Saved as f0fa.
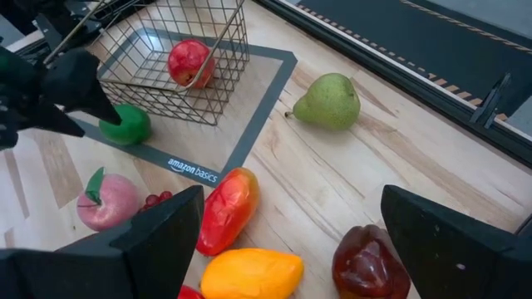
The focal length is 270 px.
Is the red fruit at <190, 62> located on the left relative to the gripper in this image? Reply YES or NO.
YES.
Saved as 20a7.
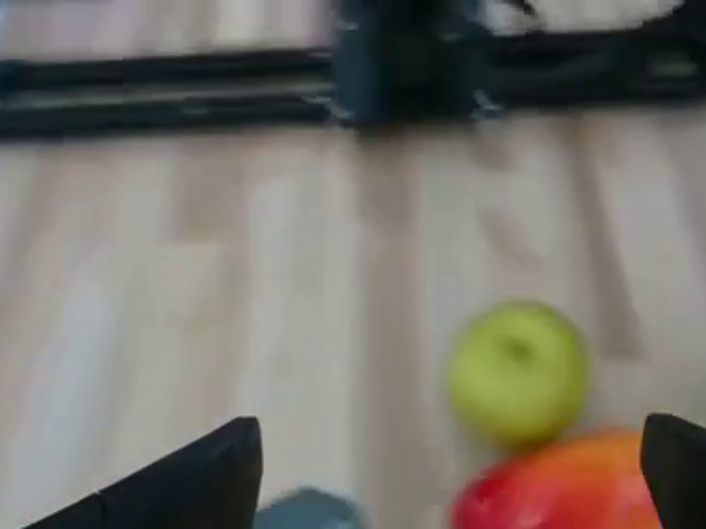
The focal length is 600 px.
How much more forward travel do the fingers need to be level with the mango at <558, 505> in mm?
125 mm.
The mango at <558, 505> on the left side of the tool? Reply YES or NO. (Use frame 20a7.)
NO.
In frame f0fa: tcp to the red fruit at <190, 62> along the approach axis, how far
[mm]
358 mm.
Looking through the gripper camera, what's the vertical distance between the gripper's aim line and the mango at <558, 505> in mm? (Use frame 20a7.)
Down: 102 mm.
